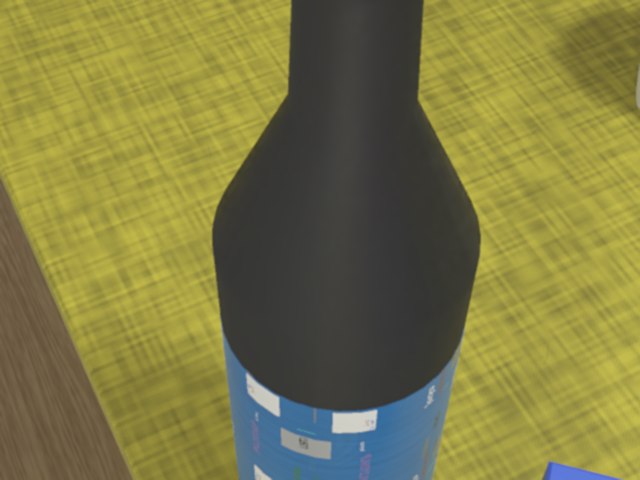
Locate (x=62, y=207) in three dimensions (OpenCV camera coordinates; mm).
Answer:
(-129, -16, 551)

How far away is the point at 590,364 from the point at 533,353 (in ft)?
0.085

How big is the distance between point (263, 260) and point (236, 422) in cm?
10.4

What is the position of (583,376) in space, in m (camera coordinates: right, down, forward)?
(0.119, 0.062, 0.495)

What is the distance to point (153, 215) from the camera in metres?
0.548

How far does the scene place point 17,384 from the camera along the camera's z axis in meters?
1.187

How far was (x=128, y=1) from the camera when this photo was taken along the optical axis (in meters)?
0.644

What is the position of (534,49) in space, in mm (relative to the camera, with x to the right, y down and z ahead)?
(122, -108, 623)

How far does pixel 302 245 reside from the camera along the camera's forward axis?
0.901 feet

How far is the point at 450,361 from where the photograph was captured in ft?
1.070

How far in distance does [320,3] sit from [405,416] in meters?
0.145

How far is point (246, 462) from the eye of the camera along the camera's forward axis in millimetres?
383

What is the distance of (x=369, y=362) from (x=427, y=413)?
0.053m

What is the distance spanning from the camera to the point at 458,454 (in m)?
0.472

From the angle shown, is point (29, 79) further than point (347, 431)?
Yes

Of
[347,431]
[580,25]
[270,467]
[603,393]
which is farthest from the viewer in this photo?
[580,25]

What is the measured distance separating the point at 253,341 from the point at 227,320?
0.015 m

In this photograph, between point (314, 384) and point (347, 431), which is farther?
point (347, 431)

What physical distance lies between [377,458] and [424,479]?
0.052m

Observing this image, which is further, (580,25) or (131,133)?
(580,25)

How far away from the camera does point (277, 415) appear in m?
0.329

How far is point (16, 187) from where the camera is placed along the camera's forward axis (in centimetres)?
55.9

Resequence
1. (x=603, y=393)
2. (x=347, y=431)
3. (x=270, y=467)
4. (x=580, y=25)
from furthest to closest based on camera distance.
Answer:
(x=580, y=25) → (x=603, y=393) → (x=270, y=467) → (x=347, y=431)
